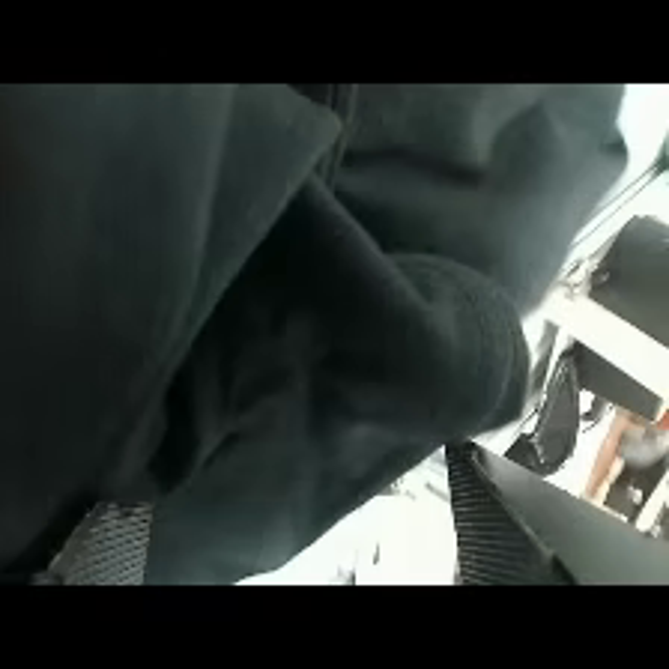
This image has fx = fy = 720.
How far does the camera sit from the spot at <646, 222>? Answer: 0.58 m.
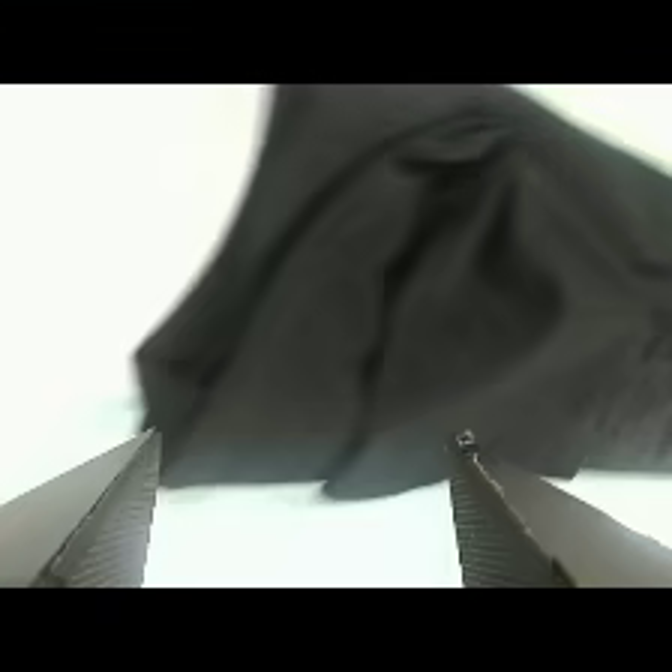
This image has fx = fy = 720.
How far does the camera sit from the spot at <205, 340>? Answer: 0.27 m.
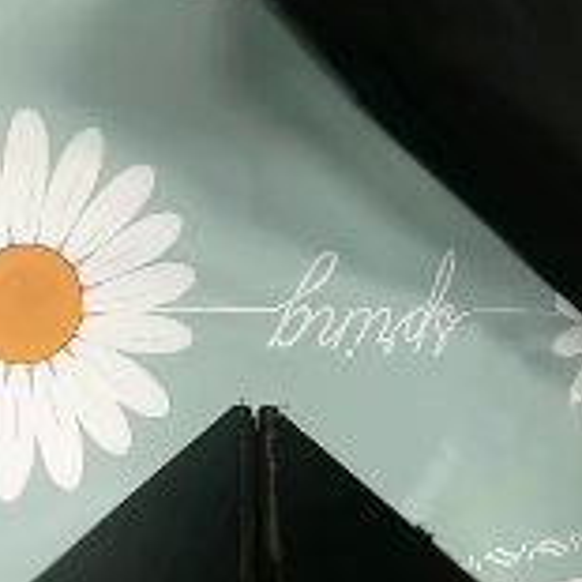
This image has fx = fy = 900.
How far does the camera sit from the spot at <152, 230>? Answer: 0.31 m.
